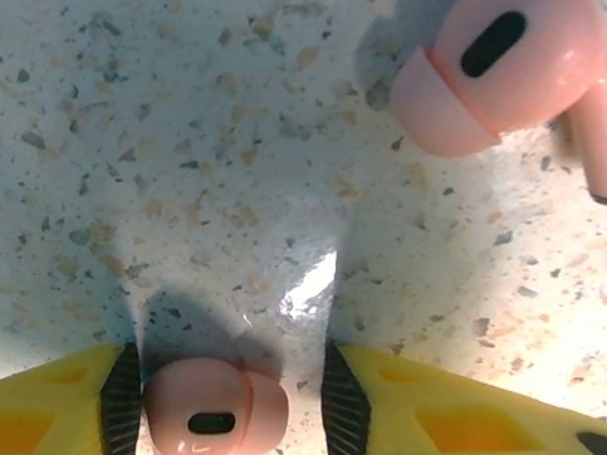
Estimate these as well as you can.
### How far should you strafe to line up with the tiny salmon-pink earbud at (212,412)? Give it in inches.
left by 0.1

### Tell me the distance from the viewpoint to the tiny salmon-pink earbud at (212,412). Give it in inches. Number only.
3.4

